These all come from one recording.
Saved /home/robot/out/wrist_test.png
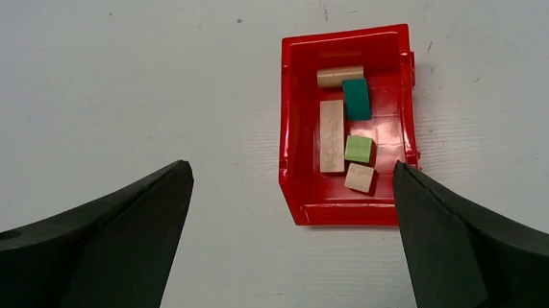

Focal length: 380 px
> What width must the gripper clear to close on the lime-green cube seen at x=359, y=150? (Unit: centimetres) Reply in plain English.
Best guess: 2.7 cm.
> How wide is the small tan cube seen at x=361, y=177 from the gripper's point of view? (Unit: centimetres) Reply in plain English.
Maybe 2.5 cm.
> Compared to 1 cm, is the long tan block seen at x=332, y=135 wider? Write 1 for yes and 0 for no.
1
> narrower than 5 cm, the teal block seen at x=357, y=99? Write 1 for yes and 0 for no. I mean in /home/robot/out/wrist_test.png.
1
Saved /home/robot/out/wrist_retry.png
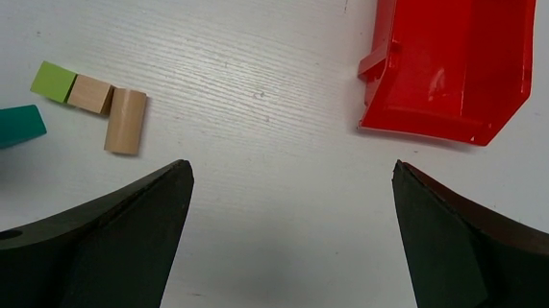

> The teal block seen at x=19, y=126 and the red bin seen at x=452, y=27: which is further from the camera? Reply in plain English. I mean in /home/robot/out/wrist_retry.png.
That would be the red bin.
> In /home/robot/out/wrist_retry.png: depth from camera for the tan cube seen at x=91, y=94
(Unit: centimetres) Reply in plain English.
I'd say 28.6 cm.
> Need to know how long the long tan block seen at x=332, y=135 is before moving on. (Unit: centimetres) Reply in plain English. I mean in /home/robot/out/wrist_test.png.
It's about 7.4 cm long.
